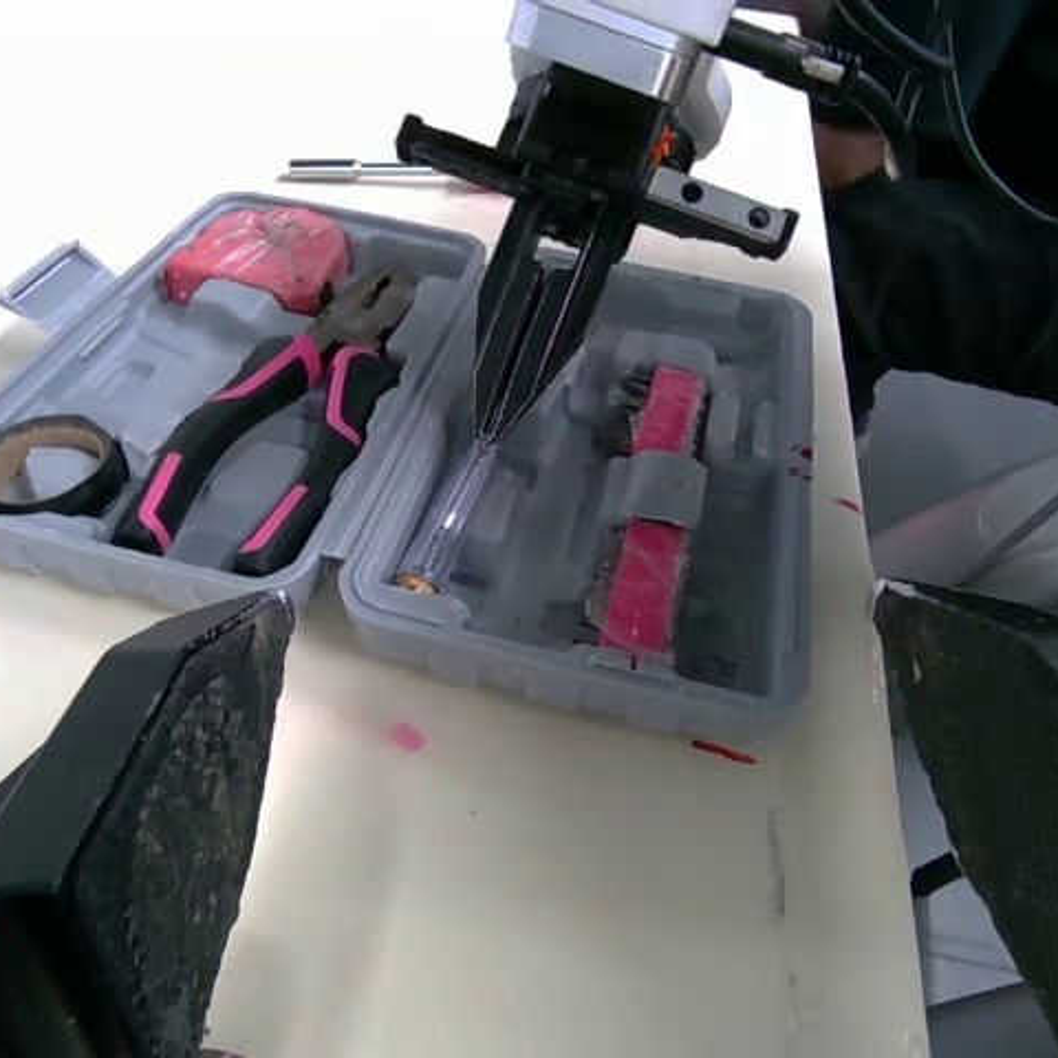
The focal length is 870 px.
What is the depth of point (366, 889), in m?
0.188
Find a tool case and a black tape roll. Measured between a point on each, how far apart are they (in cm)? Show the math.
Tool case: pixel (133, 358), depth ≈ 29.5 cm
Black tape roll: pixel (1, 457), depth ≈ 24.9 cm
Difference across the image ≈ 4.2 cm
Depth difference = 29.5 - 24.9 = 4.6 cm
Distance = √(difference across the image² + depth difference²) = √(4.2² + 4.6²) = 6.2 cm
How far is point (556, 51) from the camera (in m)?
0.176
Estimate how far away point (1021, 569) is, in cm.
37.7
